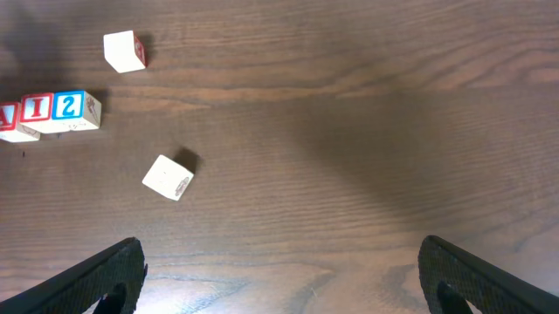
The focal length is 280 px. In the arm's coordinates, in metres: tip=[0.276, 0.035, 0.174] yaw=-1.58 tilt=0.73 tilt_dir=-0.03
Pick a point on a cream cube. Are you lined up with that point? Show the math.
Cream cube: pixel (16, 133)
Where the gripper would land if it went straight down: (274, 248)
Gap right in the image ≈ -0.258 m
Gap up in the image ≈ 0.107 m
Image right, in the arm's axes = (cos(yaw), sin(yaw)) = (cos(-1.58), sin(-1.58)) = (-0.009, -1.000)
Image up, in the arm's axes = (-sin(yaw), cos(yaw)) = (1.000, -0.009)
Move = gap right × image right + gap up × image up = -0.258 × (-0.009, -1.000) + 0.107 × (1.000, -0.009) = (0.109, 0.257) m
New position = tip + move = (0.276, 0.035) + (0.109, 0.257) = (0.385, 0.292) m
Distance to move = √(0.109² + 0.257²) = 0.279 m
Lined up (within 0.02 m)? 0.279 ≥ 0.02, so no
